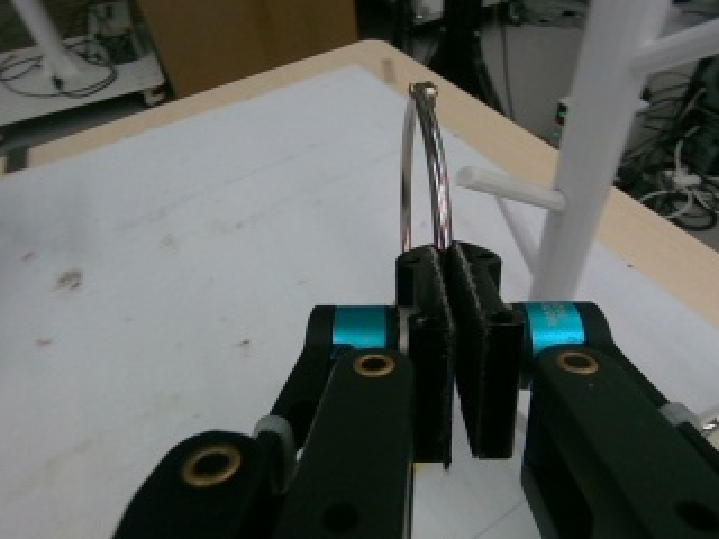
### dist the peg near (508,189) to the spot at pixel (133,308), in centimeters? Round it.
about 28 centimeters

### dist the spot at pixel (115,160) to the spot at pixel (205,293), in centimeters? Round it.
about 21 centimeters

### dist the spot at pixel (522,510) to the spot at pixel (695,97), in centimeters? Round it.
about 145 centimeters

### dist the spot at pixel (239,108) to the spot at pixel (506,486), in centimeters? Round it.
about 44 centimeters

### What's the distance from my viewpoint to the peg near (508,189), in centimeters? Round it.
about 15 centimeters

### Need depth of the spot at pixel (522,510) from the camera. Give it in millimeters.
about 226 millimeters

